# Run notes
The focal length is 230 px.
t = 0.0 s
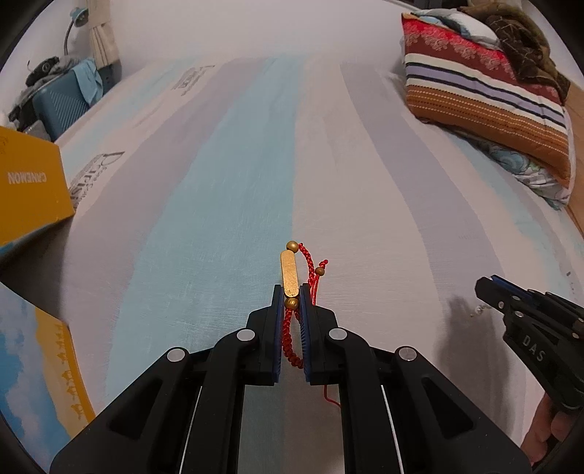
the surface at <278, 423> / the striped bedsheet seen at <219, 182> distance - 25.9 centimeters
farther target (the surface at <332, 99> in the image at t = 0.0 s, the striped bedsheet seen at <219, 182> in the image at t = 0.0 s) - the surface at <332, 99> in the image at t = 0.0 s
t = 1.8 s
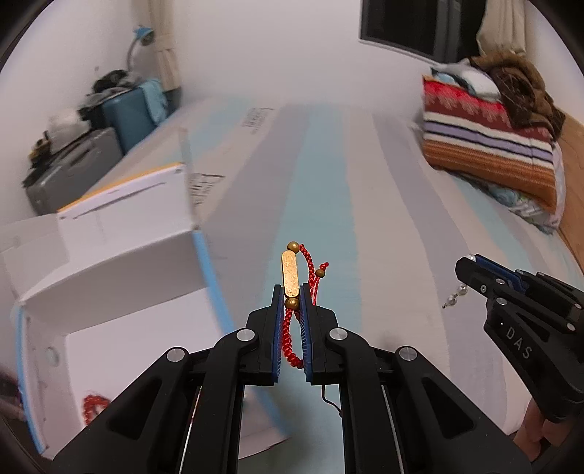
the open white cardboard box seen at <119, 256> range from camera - 20.4 centimeters
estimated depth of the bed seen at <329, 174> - 58.8 centimeters
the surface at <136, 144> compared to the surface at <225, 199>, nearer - the surface at <225, 199>
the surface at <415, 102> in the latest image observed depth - 89.8 centimeters
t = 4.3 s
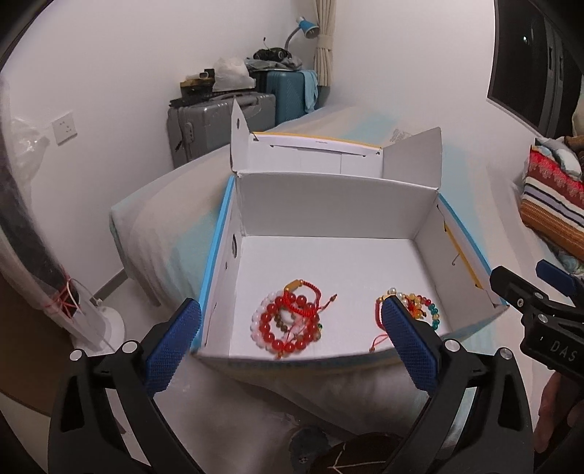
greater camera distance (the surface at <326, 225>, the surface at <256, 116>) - the surface at <256, 116>
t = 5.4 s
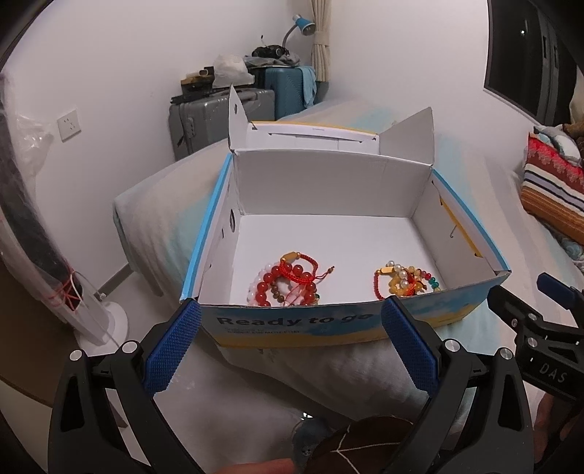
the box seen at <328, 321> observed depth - 16.7 centimeters
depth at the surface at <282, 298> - 26.7 centimeters
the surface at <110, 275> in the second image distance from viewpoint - 21.2 centimeters
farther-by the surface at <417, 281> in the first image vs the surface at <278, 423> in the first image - 7.6 centimeters
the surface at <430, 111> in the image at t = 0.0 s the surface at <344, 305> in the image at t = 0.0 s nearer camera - the surface at <344, 305> in the image at t = 0.0 s
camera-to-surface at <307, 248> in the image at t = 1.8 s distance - 38.9 centimeters
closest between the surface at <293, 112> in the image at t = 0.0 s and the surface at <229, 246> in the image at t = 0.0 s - the surface at <229, 246> in the image at t = 0.0 s
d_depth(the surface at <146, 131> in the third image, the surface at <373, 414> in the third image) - 47.5 centimeters
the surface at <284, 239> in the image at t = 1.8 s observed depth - 40.2 centimeters
